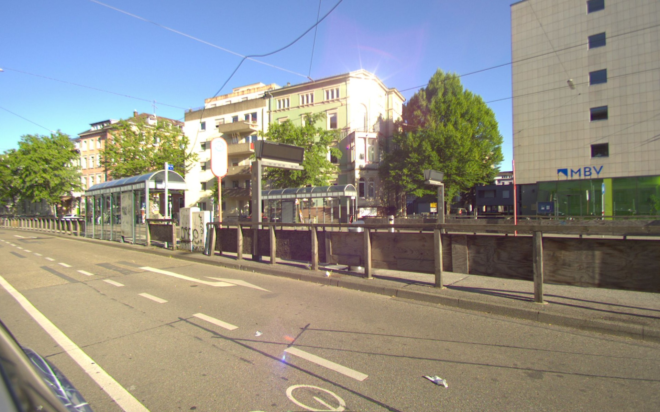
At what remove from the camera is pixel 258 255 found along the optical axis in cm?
903

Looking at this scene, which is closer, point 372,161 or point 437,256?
point 437,256

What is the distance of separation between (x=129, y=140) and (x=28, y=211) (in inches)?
1889

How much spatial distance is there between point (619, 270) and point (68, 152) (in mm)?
71543

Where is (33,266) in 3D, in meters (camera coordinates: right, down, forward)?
(-8.39, 1.73, 9.88)

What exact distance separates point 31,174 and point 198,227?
59488mm

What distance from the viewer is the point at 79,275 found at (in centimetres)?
816

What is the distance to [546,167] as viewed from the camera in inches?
1337

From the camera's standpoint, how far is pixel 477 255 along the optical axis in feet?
17.8

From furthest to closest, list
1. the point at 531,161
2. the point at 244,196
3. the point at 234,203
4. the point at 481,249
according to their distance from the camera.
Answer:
the point at 234,203
the point at 244,196
the point at 531,161
the point at 481,249

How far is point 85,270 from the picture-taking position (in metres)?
9.05

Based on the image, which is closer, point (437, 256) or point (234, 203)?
point (437, 256)

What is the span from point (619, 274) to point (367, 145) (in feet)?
111

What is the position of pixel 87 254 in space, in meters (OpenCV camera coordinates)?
(-8.50, 1.75, 12.29)

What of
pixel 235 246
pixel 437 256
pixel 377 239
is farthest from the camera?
pixel 235 246

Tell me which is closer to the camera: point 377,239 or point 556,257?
point 556,257

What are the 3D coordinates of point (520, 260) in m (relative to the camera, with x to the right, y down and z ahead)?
(2.81, 0.78, 4.93)

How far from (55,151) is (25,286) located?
6302cm

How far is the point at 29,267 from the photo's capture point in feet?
31.8

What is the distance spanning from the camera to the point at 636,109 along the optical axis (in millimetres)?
29560

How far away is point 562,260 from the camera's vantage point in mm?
4615

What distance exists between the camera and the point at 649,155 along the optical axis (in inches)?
1143

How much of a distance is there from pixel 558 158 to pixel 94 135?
2734 inches
